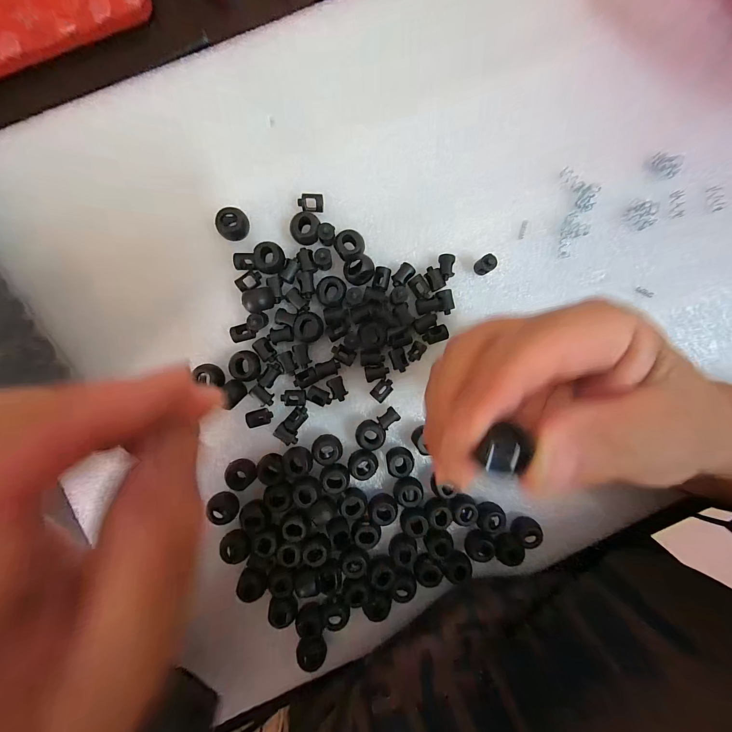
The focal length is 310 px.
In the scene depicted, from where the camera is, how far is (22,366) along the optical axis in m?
0.152

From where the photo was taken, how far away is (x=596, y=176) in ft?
0.630

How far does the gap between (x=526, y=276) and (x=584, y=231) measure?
4.4cm

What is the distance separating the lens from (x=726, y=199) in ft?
0.639

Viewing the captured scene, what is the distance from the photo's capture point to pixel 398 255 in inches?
7.52

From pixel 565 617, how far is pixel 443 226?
237 millimetres

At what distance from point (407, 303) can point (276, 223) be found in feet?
0.305

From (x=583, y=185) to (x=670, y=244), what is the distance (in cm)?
6.9

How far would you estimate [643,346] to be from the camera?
100 millimetres

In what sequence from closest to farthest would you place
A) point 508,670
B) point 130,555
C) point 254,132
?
point 130,555 < point 508,670 < point 254,132

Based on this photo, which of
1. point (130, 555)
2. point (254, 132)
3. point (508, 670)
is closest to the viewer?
point (130, 555)

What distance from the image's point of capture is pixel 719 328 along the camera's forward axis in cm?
20.4

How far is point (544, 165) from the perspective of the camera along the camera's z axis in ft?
0.635

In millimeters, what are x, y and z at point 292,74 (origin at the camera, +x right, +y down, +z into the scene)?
(-44, -175, 184)

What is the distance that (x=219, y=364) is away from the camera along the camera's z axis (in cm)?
18.3

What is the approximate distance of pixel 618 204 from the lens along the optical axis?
19.4cm

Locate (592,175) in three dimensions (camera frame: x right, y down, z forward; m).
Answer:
(0.141, -0.119, 0.192)

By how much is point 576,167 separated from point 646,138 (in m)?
0.052

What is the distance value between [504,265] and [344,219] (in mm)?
104

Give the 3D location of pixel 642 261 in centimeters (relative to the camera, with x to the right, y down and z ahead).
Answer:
(17.7, -6.7, 19.7)

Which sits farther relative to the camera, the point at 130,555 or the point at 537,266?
the point at 537,266

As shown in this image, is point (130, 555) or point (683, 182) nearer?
point (130, 555)

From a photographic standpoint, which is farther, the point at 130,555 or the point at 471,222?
the point at 471,222
